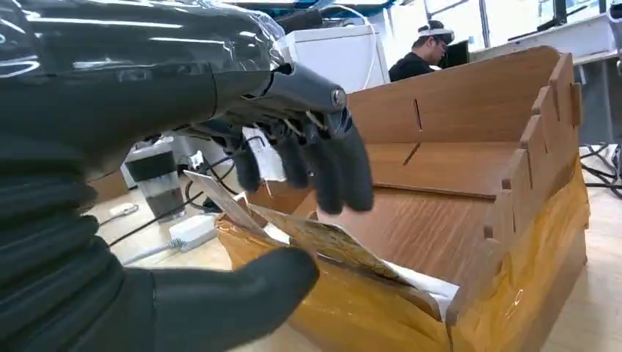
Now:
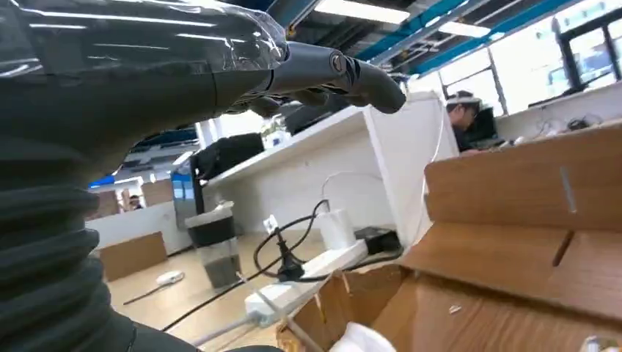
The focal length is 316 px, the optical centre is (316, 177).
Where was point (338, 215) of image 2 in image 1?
[269, 150]
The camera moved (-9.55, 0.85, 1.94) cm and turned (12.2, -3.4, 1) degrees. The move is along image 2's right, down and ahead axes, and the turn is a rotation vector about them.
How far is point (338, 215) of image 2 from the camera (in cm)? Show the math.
Match in image 1: (269, 150)
Lens distortion: small
Corrected for the turn = (269, 150) rotated by (-12.2, 3.4, -1) degrees = (288, 218)
Shift in x = 288 - 338 = -50 px
Pixels from centre = 288 - 316 = -28 px
Depth = (focal length · move right - pixels from centre · move ahead) / shift = (316 · (-9.55) - (-28) · 1.94) / (-50) = (-3017.8 - (-54.32)) / (-50) = -2963.48 / (-50) = 59.3 cm
